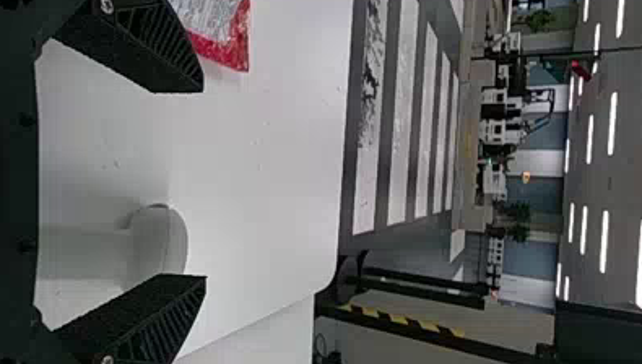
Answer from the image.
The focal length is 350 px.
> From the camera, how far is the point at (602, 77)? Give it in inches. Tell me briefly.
From where the picture was taken, the point at (602, 77) is about 315.5 in away.
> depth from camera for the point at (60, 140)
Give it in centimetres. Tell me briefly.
From the lens, the point at (60, 140) is about 24.1 cm away.
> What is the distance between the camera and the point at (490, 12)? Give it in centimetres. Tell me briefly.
Measured from the camera, the point at (490, 12) is 878.8 cm away.
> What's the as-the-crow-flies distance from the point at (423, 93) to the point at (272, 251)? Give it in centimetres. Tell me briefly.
The distance separating the point at (423, 93) and the point at (272, 251) is roughly 389.8 cm.
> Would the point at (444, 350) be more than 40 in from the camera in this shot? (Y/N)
Y.
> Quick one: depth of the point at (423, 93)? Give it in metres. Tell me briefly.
The estimated depth of the point at (423, 93) from the camera is 3.975 m.
